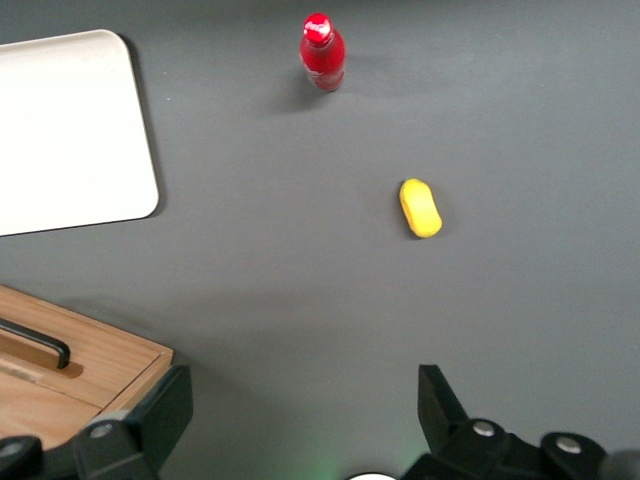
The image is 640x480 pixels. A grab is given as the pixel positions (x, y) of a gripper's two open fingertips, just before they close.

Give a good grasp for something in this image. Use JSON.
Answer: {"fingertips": [[396, 214], [436, 200]]}

